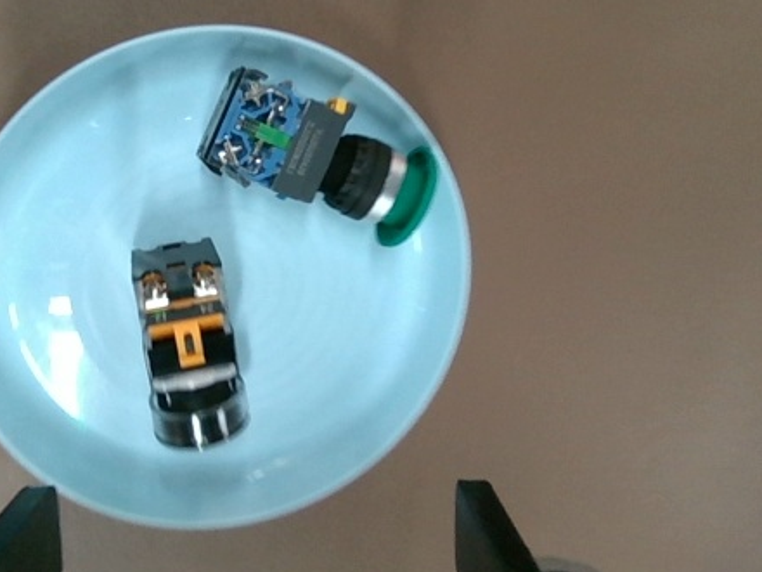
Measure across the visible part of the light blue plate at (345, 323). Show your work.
True size ≈ 18.5 cm
Opposite edges: (207, 26), (207, 527)
Size in the image = 527 - 26 = 501 px
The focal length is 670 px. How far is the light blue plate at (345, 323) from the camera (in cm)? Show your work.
Distance = focal length · true size / size in the image = 670 · 18.5 / 501 = 24.7 cm
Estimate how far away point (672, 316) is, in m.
0.314
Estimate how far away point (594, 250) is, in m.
0.294
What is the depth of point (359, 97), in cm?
23.6
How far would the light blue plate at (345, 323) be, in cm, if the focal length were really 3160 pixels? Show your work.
Distance = focal length · true size / size in the image = 3160 · 18.5 / 501 = 116.7 cm
